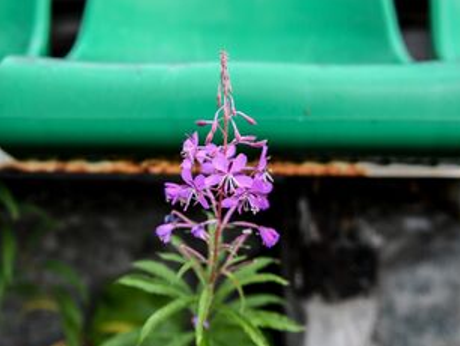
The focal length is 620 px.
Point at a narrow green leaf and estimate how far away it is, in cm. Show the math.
Position in the image: (247, 282)
Endpoints: (217, 289), (283, 279)
Size in the image = √((283 - 217)² + (289 - 279)²) = 67 px
True size ≈ 5.1 cm
Depth = focal length · true size / size in the image = 620 · 5.1 / 67 = 47.2 cm
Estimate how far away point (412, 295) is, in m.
0.691
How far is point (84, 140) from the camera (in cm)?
47.4
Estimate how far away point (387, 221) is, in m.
0.692
